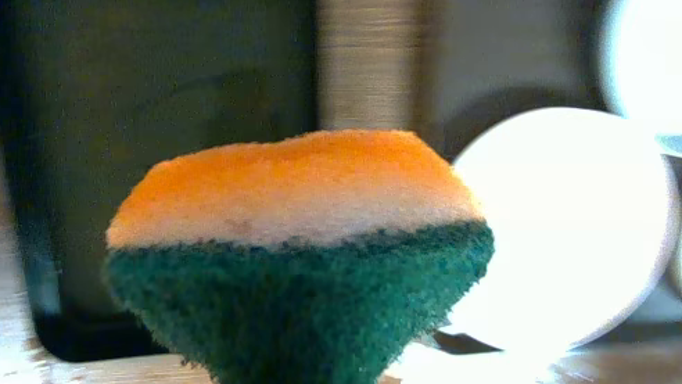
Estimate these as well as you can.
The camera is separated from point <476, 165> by 337 millimetres.
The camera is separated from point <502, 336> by 366 millimetres.
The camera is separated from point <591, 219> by 370 millimetres.
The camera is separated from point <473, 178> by 338 millimetres.
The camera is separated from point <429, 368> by 375 millimetres.
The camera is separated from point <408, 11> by 304 millimetres.
